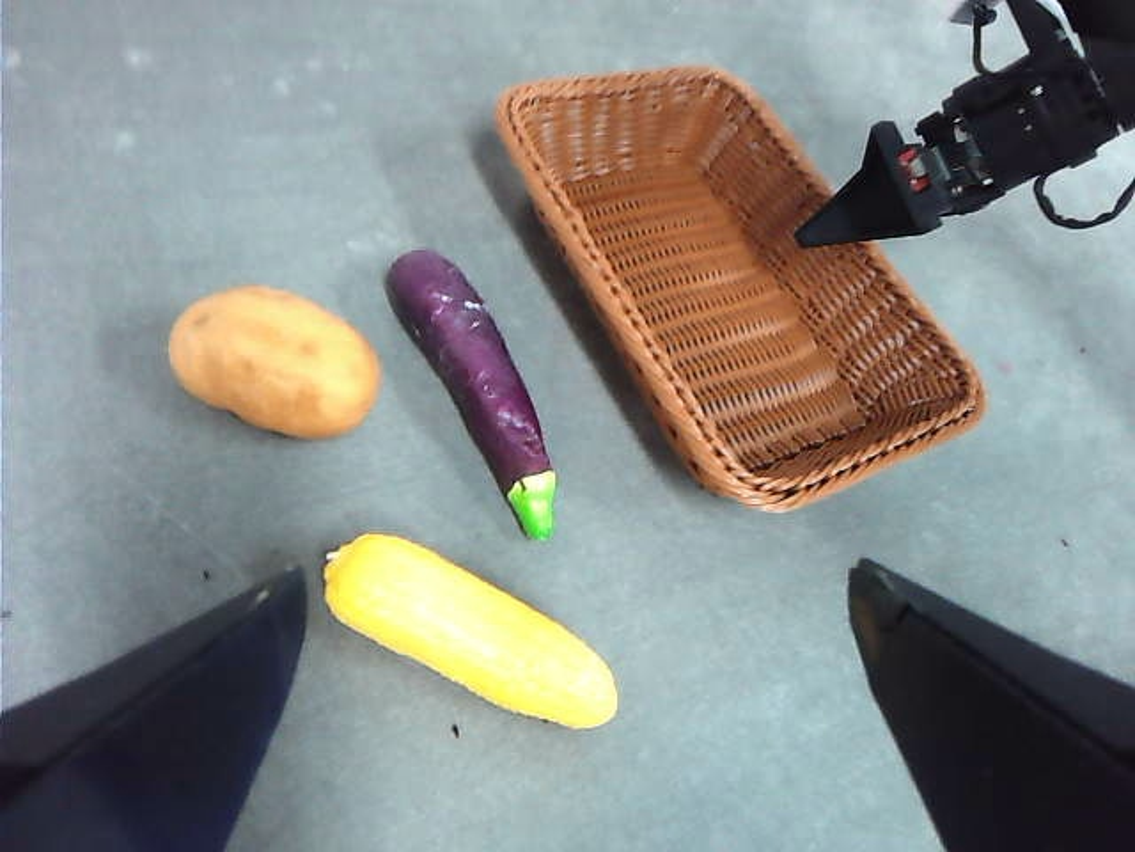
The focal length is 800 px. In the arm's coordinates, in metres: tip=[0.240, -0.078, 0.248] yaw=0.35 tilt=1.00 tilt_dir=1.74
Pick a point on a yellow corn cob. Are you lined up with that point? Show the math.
Yellow corn cob: pixel (396, 593)
Going straight down, the gripper lands at: (424, 830)
Gap right in the image ≈ -0.024 m
Gap up in the image ≈ 0.077 m
Image right, in the arm's axes = (cos(yaw), sin(yaw)) = (cos(0.35), sin(0.35)) = (0.939, 0.343)
Image up, in the arm's axes = (-sin(yaw), cos(yaw)) = (-0.343, 0.939)
Move = gap right * image right + gap up * image up = -0.024 * (0.939, 0.343) + 0.077 * (-0.343, 0.939) = (-0.049, 0.064) m
New position = tip + move = (0.240, -0.078) + (-0.049, 0.064) = (0.191, -0.014) m
Length of the move = sqrt((-0.049)^2 + 0.064^2) = 0.081 m
Lined up (within 0.02 m)? 0.081 >= 0.02, so no
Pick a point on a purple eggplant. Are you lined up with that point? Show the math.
Purple eggplant: pixel (435, 302)
Going straight down, the gripper lands at: (424, 830)
Gap right in the image ≈ -0.025 m
Gap up in the image ≈ 0.235 m
Image right, in the arm's axes = (cos(yaw), sin(yaw)) = (cos(0.35), sin(0.35)) = (0.939, 0.343)
Image up, in the arm's axes = (-sin(yaw), cos(yaw)) = (-0.343, 0.939)
Move = gap right * image right + gap up * image up = -0.025 * (0.939, 0.343) + 0.235 * (-0.343, 0.939) = (-0.104, 0.212) m
New position = tip + move = (0.240, -0.078) + (-0.104, 0.212) = (0.136, 0.134) m
Length of the move = sqrt((-0.104)^2 + 0.212^2) = 0.236 m
Lined up (within 0.02 m)? 0.236 >= 0.02, so no
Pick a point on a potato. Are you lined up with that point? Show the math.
Potato: pixel (258, 354)
Going straight down, the gripper lands at: (424, 830)
Gap right in the image ≈ -0.096 m
Gap up in the image ≈ 0.172 m
Image right, in the arm's axes = (cos(yaw), sin(yaw)) = (cos(0.35), sin(0.35)) = (0.939, 0.343)
Image up, in the arm's axes = (-sin(yaw), cos(yaw)) = (-0.343, 0.939)
Move = gap right * image right + gap up * image up = -0.096 * (0.939, 0.343) + 0.172 * (-0.343, 0.939) = (-0.149, 0.129) m
New position = tip + move = (0.240, -0.078) + (-0.149, 0.129) = (0.091, 0.051) m
Length of the move = sqrt((-0.149)^2 + 0.129^2) = 0.197 m
Lined up (within 0.02 m)? 0.197 >= 0.02, so no
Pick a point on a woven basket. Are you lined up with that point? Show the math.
Woven basket: pixel (793, 371)
Going straight down, the gripper lands at: (424, 830)
Gap right in the image ≈ 0.199 m
Gap up in the image ≈ 0.262 m
Image right, in the arm's axes = (cos(yaw), sin(yaw)) = (cos(0.35), sin(0.35)) = (0.939, 0.343)
Image up, in the arm's axes = (-sin(yaw), cos(yaw)) = (-0.343, 0.939)
Move = gap right * image right + gap up * image up = 0.199 * (0.939, 0.343) + 0.262 * (-0.343, 0.939) = (0.097, 0.314) m
New position = tip + move = (0.240, -0.078) + (0.097, 0.314) = (0.337, 0.236) m
Length of the move = sqrt(0.097^2 + 0.314^2) = 0.329 m
Lined up (within 0.02 m)? 0.329 >= 0.02, so no
